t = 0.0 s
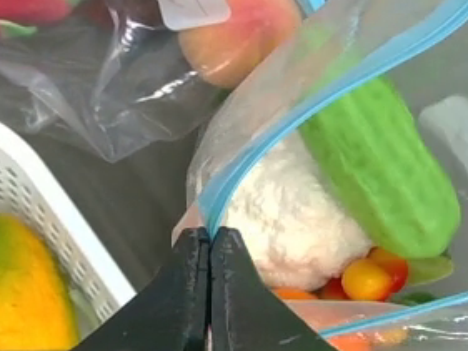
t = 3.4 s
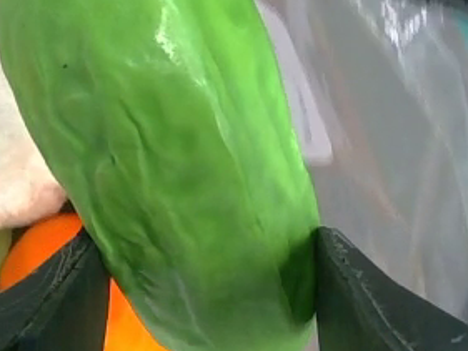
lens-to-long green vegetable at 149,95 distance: 4.1 inches
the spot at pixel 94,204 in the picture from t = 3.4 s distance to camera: 4.6 inches
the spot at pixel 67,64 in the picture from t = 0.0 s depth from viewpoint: 14.5 inches
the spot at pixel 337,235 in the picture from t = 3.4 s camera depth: 5.4 inches
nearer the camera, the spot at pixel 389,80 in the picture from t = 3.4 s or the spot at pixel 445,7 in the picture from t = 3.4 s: the spot at pixel 445,7 in the picture from t = 3.4 s
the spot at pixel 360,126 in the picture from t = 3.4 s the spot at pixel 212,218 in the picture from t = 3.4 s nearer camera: the spot at pixel 212,218 in the picture from t = 3.4 s
